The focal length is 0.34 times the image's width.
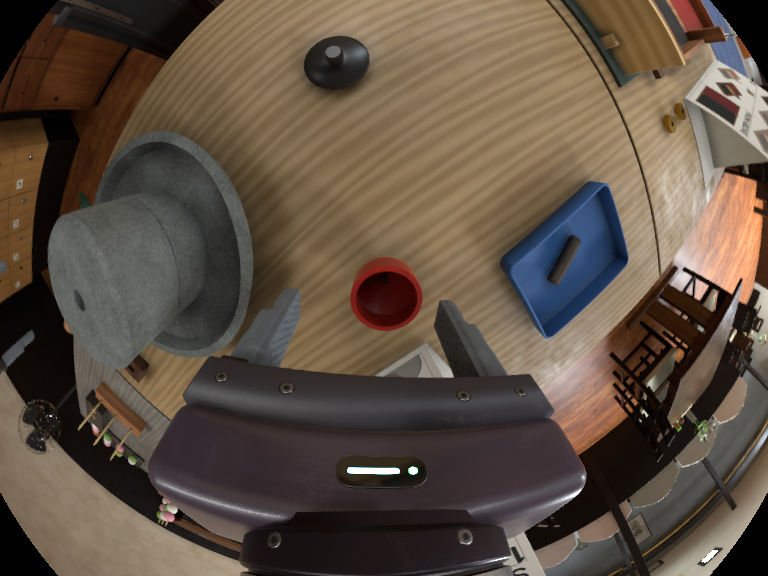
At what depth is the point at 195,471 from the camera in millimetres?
35

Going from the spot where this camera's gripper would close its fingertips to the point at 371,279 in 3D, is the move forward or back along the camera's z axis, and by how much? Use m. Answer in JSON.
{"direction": "forward", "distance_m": 0.067}

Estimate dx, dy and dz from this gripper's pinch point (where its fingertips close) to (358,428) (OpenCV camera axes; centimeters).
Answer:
(0.3, 2.2, -10.5)

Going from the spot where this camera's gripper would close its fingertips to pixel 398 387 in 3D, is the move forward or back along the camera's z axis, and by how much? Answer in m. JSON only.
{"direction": "back", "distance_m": 0.092}

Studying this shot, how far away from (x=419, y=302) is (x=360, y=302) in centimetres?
5.1

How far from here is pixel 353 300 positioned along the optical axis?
20.0 cm

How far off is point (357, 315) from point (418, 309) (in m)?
0.048

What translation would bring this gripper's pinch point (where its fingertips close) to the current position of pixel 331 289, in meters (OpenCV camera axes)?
(-0.044, -0.011, 0.098)

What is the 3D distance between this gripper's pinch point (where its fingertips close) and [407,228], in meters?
0.107

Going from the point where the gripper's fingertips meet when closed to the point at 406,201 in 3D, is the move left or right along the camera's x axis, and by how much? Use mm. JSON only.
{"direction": "right", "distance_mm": 30}

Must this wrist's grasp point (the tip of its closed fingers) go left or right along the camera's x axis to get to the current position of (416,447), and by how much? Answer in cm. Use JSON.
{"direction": "right", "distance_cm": 1.7}

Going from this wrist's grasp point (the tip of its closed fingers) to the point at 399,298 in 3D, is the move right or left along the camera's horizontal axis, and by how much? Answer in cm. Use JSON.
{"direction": "right", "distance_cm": 2.3}

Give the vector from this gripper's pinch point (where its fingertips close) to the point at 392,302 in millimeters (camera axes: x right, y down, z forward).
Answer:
(17, 0, 70)

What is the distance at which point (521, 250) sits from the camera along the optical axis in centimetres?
23.1

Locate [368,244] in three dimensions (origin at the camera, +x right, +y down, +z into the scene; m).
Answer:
(-0.015, -0.041, 0.244)

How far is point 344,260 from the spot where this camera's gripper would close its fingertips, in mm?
99

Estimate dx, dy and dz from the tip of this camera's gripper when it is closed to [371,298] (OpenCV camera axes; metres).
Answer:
(-0.002, -0.004, 0.068)

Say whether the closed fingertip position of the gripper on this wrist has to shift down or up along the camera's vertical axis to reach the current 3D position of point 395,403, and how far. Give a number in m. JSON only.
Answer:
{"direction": "down", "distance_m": 0.018}

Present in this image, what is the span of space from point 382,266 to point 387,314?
5.5 cm

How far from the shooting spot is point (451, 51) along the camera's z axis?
16.8cm
